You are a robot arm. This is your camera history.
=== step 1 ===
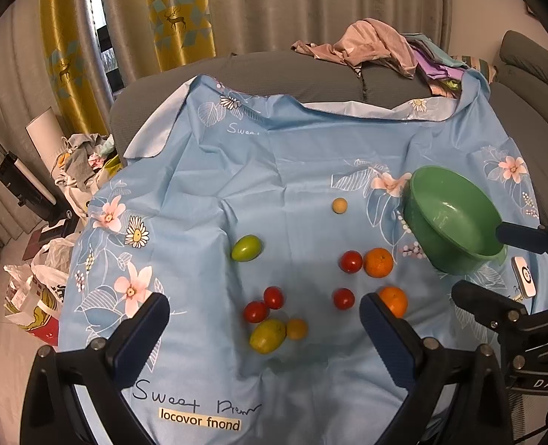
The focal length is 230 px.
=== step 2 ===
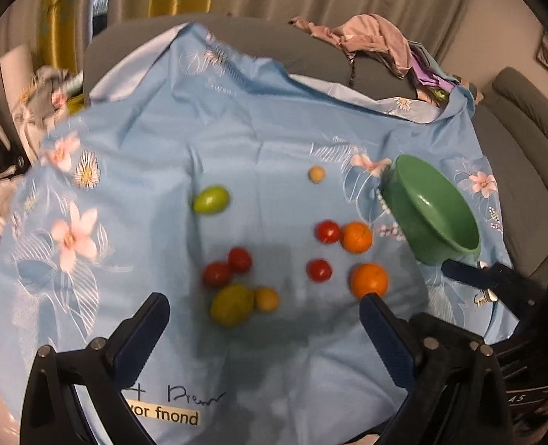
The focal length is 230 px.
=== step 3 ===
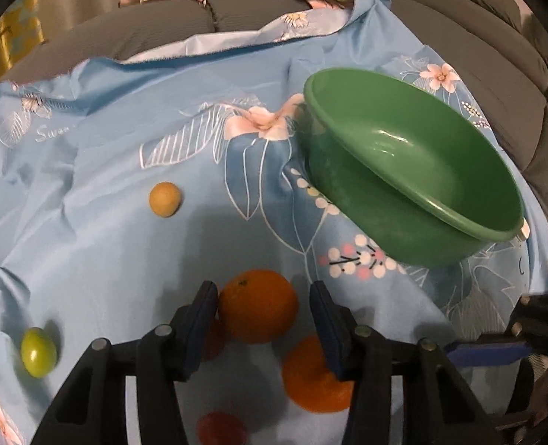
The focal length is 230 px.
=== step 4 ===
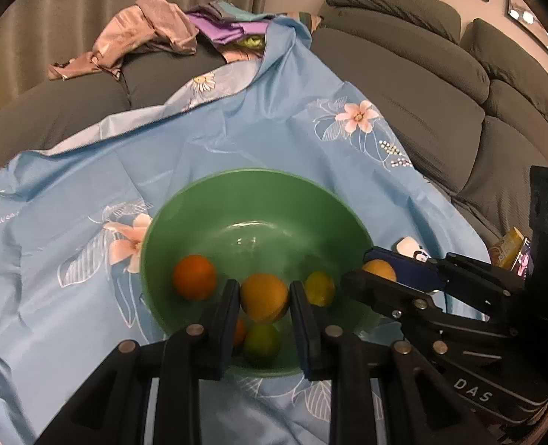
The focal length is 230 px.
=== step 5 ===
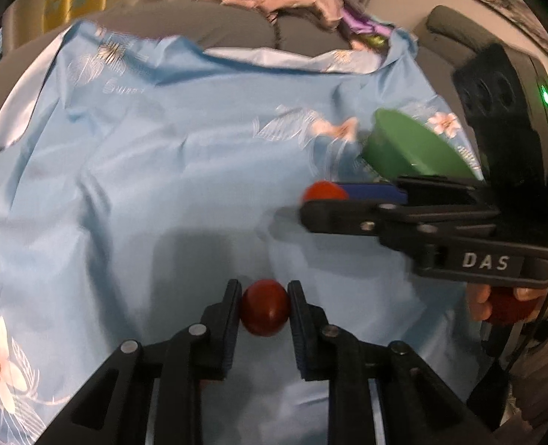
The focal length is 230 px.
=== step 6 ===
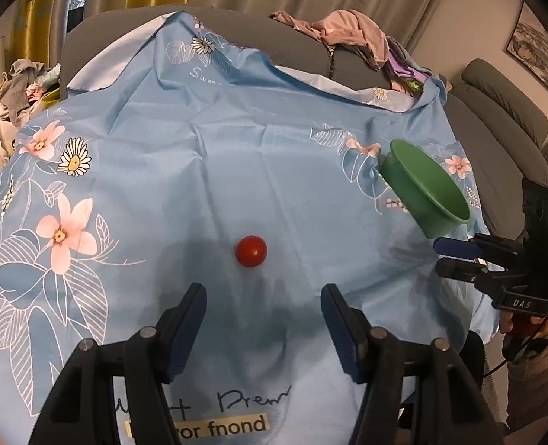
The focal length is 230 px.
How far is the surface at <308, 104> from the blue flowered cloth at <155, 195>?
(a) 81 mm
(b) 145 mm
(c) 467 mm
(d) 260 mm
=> c
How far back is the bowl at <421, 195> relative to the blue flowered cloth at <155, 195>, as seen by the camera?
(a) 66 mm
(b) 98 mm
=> a
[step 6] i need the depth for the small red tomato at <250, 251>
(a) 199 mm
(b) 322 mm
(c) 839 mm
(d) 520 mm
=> a
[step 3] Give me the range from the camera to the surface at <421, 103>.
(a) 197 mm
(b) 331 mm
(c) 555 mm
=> a
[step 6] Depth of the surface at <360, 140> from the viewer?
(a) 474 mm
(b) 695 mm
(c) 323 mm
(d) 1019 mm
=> a
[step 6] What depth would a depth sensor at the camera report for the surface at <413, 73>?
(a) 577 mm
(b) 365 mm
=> a
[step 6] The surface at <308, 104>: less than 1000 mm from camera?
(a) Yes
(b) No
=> a
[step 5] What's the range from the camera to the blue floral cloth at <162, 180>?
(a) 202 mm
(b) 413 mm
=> a
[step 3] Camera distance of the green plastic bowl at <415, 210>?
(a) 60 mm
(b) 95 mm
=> b
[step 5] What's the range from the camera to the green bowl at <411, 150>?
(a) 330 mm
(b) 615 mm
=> a
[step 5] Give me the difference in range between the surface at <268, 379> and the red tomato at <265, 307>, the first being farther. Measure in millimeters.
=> 21 mm
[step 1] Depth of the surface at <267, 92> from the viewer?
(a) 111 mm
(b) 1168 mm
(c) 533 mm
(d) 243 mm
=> c
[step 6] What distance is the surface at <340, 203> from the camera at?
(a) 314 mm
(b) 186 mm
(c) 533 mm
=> a
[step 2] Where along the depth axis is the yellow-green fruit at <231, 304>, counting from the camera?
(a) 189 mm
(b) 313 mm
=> a
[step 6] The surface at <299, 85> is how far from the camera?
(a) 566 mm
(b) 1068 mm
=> a
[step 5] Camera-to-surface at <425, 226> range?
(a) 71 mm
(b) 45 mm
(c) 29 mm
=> a
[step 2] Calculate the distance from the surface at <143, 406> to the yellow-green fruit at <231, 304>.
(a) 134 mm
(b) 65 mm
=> a
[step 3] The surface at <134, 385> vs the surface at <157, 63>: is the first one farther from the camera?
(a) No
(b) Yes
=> a
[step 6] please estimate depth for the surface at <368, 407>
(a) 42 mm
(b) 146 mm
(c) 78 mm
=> a
